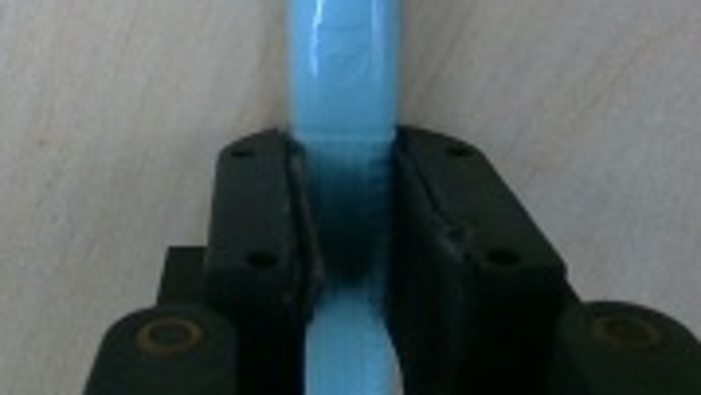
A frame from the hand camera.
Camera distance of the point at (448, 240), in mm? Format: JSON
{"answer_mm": 75}

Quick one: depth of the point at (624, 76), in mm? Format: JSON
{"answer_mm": 108}

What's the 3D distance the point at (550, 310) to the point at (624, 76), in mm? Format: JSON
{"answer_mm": 47}

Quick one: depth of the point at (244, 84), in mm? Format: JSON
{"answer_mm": 106}

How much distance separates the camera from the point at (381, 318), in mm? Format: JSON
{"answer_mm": 95}

